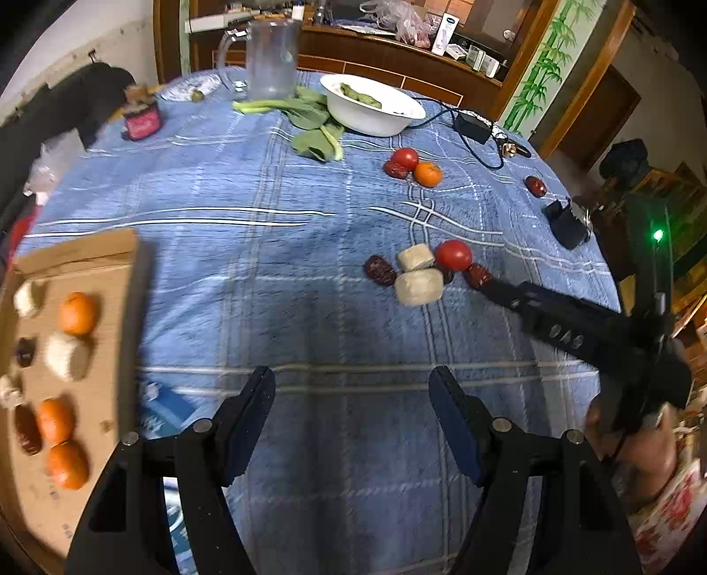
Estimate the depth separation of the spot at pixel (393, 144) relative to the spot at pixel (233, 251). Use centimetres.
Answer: 12.0 cm
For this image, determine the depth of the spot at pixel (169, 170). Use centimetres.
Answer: 21.7 cm
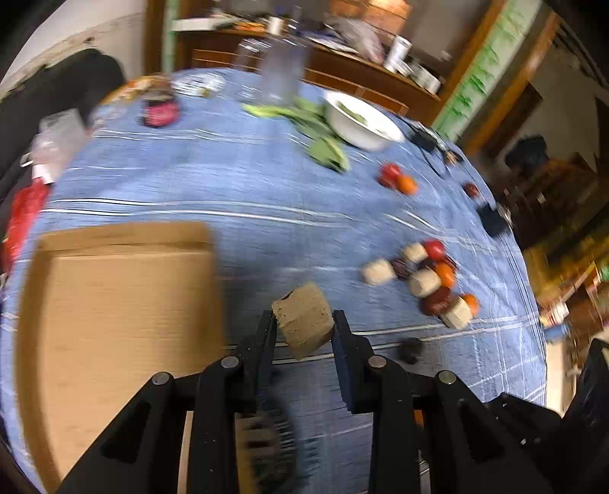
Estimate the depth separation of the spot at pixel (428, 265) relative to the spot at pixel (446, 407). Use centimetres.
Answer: 20.9 cm
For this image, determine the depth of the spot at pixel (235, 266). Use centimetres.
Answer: 20.8 cm
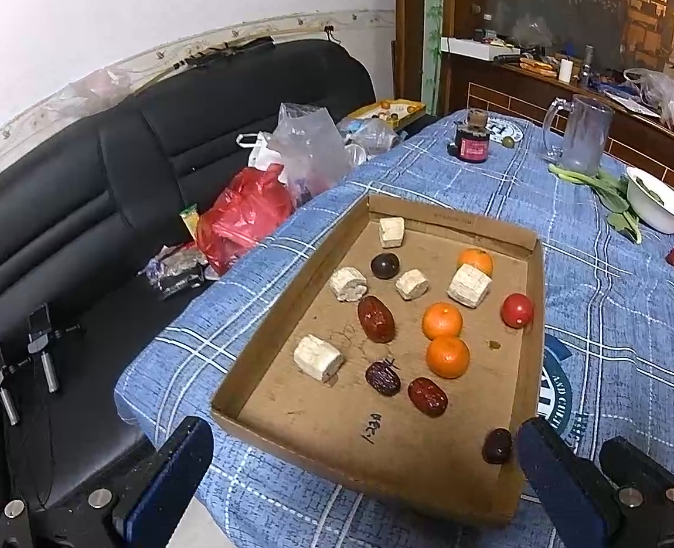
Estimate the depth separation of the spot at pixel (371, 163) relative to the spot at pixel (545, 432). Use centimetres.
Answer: 46.2 cm
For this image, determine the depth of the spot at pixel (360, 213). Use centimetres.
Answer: 40.5 cm
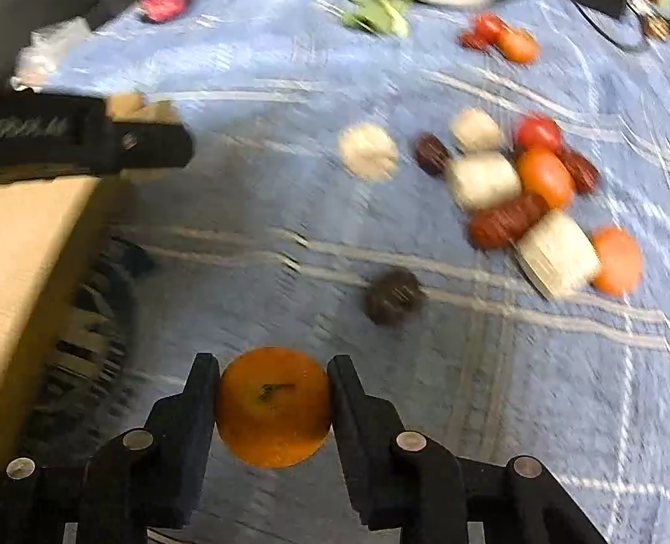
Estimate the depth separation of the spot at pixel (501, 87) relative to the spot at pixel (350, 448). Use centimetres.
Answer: 15.6 cm
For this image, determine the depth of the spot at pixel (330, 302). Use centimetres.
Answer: 18.4 cm
